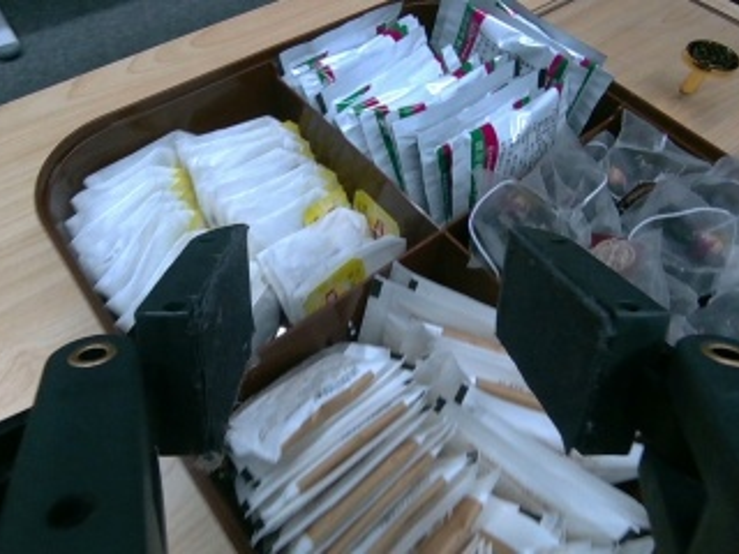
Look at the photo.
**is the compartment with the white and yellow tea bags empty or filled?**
It's filled with a stack of them.

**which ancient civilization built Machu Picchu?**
The Inca

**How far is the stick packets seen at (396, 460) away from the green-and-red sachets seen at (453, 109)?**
Approx. 0.15 metres

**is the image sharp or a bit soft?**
A bit soft and grainy

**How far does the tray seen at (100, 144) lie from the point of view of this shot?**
Approx. 0.21 metres

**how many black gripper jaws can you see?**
There are two black gripper jaws in view.

